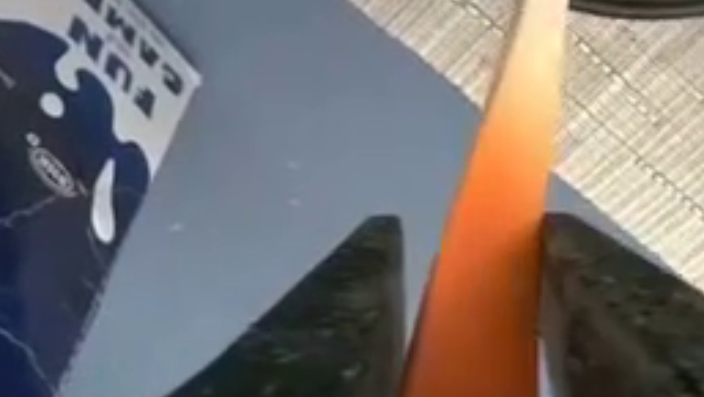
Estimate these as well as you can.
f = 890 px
Give me the depth of the spot at pixel x=664, y=313. (Unit: cm) No need to be exact. Use a full sentence.
The z-distance from the camera to the spot at pixel x=664, y=313 is 8 centimetres.
How far is the spot at pixel x=313, y=12 from where the picture was taken? (Unit: cm) No need to be exact. Use a full sentence.
The spot at pixel x=313, y=12 appears at a camera distance of 23 centimetres.
For this image, determine the depth of the spot at pixel x=162, y=329. (Unit: cm) No need to be exact. Use a full sentence.
The picture puts the spot at pixel x=162, y=329 at a depth of 29 centimetres.
Are the camera and the spot at pixel x=606, y=176 more than 10 centimetres apart?
Yes
Tell me the distance from the viewpoint to the spot at pixel x=162, y=9. (Unit: cm) No need to be exact. Use a full sentence.
By my estimate, the spot at pixel x=162, y=9 is 23 centimetres from the camera.
Please report the distance between the lens and the spot at pixel x=450, y=184. (Unit: cm) No need to be exact. Tell me briefly.
The spot at pixel x=450, y=184 sits 25 centimetres from the camera.
Give me the depth of the spot at pixel x=223, y=61. (Unit: cm) No need to be exact. Use a full sentence.
The distance between the lens and the spot at pixel x=223, y=61 is 24 centimetres.
